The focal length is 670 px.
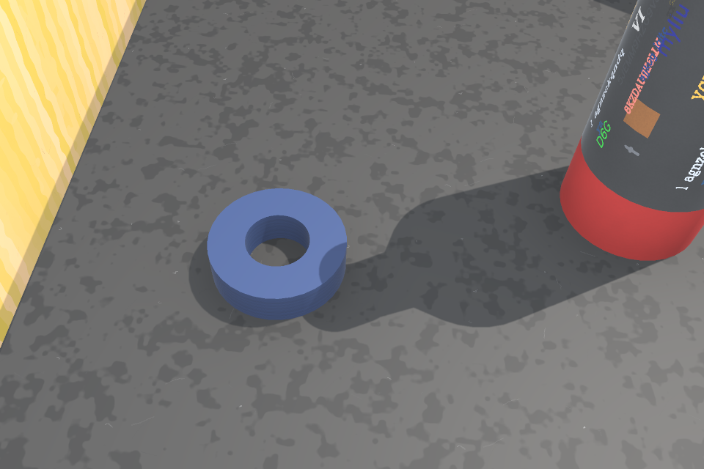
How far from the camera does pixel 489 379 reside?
0.311m

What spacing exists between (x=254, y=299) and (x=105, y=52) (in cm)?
58.4

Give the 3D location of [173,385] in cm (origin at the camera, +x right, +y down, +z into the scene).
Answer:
(-8.0, 6.8, 30.3)

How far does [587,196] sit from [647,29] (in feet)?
0.313

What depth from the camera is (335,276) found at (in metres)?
0.325

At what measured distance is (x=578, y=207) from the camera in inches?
14.12

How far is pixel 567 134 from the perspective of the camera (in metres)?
0.414

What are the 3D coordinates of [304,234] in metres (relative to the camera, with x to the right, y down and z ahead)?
(-0.024, 0.000, 0.344)

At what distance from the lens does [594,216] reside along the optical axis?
1.149 ft

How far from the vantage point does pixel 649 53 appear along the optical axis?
28.1 centimetres

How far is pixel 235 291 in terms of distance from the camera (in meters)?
0.315

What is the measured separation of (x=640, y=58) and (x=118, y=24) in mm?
697

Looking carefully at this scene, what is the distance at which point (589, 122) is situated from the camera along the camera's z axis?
1.115 ft

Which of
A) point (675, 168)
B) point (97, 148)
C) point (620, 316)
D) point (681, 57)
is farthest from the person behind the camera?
point (97, 148)

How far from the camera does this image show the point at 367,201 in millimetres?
375

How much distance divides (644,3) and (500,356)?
167 millimetres

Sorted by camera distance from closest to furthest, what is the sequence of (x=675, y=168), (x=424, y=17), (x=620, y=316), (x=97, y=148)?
1. (x=675, y=168)
2. (x=620, y=316)
3. (x=97, y=148)
4. (x=424, y=17)

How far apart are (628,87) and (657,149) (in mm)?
31

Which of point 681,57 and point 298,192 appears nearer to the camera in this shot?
point 681,57

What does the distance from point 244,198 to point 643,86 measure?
19.5cm

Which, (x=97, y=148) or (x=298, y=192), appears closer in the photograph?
(x=298, y=192)

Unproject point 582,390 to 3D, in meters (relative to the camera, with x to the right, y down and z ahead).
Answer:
(0.106, 0.072, 0.309)
